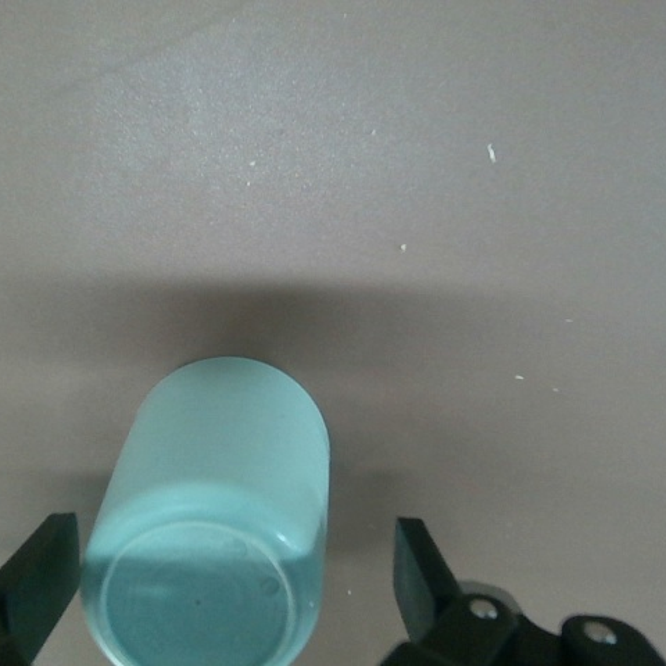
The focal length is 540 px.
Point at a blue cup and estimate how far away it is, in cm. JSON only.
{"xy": [204, 568], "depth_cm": 11.8}
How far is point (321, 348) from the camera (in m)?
0.192
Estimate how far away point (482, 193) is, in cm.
18.1
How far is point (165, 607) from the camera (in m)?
0.120
